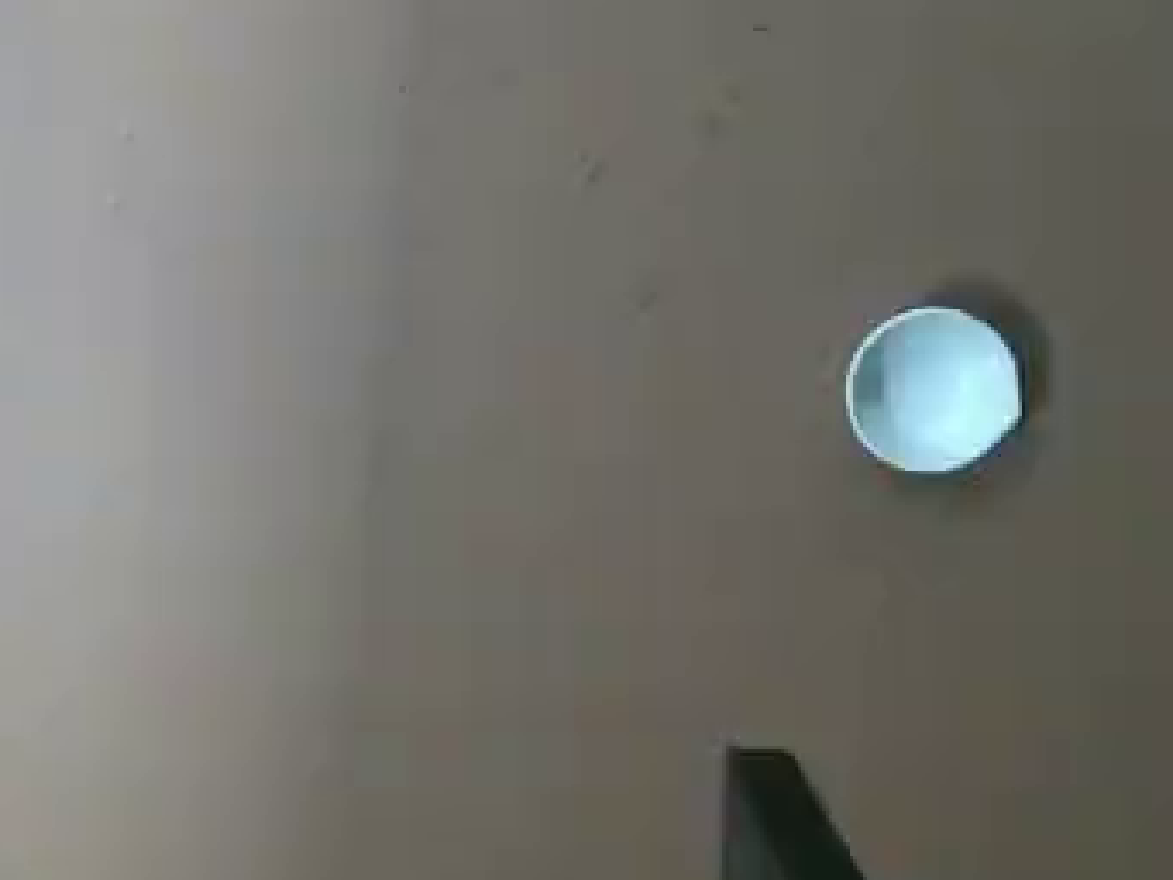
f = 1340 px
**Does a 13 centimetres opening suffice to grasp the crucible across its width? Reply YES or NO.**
YES

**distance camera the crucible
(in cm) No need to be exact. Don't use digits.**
Fifty-three centimetres

